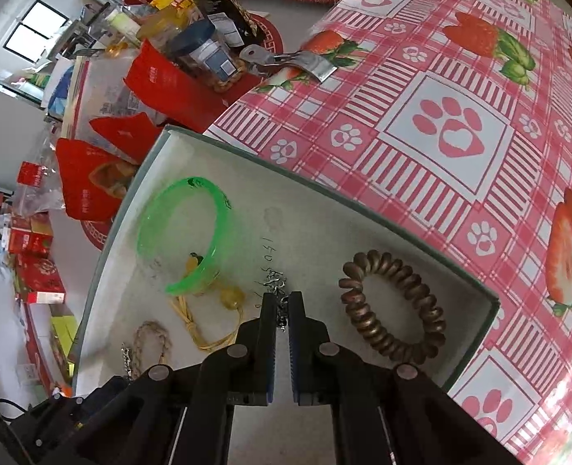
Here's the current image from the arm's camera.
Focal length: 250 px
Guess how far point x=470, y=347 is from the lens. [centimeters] Point x=470, y=347 sits about 7.4 centimeters away.
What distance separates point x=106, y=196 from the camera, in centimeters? The depth is 33.4 centimeters.
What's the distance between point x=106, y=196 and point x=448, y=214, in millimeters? That's roughly 438 millimeters.
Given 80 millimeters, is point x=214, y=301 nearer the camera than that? No.
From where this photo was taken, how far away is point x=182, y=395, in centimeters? The depth is 6.1 centimeters.
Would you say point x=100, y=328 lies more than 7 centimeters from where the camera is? Yes.
